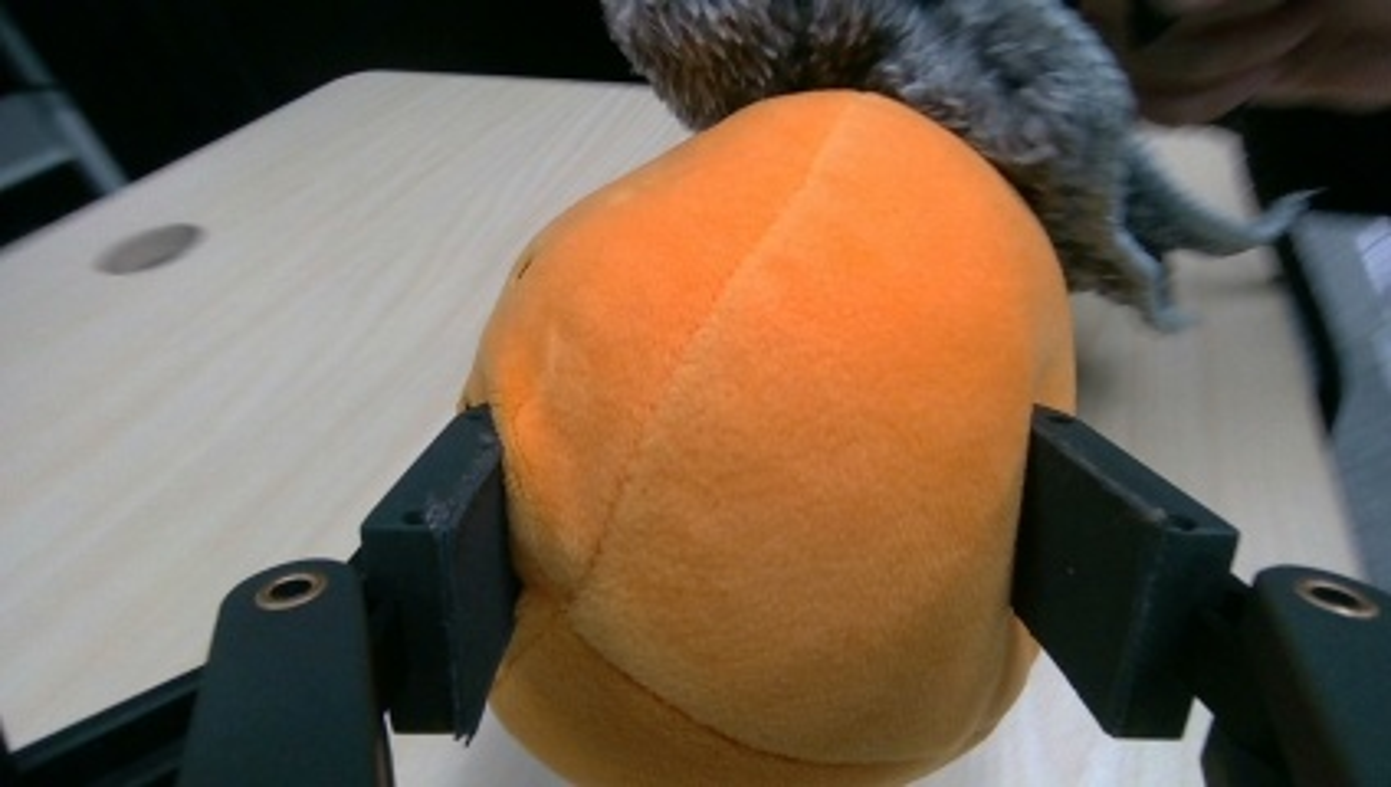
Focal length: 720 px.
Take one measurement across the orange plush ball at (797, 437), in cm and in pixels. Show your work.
Actual size ≈ 6.1 cm
Edges: (500, 437), (1028, 437)
Size in the image = 1028 − 500 = 528 px
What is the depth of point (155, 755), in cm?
5.6
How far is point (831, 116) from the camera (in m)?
0.084
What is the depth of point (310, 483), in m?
0.243
